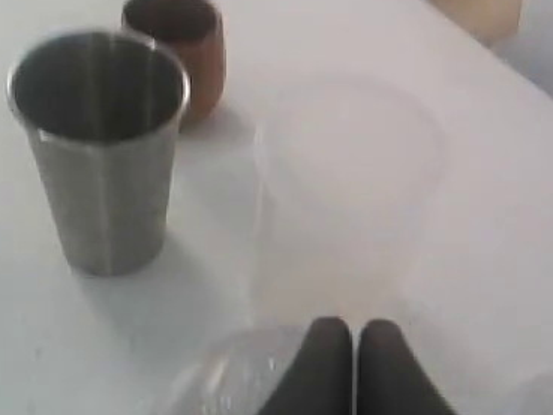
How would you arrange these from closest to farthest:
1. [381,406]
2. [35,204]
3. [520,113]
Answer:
[381,406]
[35,204]
[520,113]

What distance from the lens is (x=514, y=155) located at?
57.3 cm

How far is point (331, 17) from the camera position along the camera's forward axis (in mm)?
669

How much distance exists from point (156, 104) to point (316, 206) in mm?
126

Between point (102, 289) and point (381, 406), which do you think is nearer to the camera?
point (381, 406)

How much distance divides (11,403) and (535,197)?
377 millimetres

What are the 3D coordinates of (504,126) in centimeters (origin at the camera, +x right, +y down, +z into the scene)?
(18.7, -6.7, 59.4)

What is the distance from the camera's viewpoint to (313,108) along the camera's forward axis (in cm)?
58.0

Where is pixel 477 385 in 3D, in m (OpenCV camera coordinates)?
(0.119, 0.106, 0.433)

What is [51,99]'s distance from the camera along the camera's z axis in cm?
41.4

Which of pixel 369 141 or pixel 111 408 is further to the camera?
pixel 369 141

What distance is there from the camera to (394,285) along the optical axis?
1.555 feet

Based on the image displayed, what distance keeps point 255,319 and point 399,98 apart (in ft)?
0.78

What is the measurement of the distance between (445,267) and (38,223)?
264mm

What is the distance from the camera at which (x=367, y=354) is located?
102mm

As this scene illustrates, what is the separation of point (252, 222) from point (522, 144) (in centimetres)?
23.7

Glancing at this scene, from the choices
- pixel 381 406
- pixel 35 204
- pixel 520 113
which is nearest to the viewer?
pixel 381 406

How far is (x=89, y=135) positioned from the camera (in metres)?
0.45

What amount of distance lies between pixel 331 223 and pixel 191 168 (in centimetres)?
11.9

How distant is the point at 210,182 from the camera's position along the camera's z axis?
0.52m

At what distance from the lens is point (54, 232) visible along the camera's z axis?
0.48 m

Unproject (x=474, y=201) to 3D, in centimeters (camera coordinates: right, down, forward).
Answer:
(14.6, -0.4, 53.4)

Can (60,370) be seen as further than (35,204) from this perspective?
No
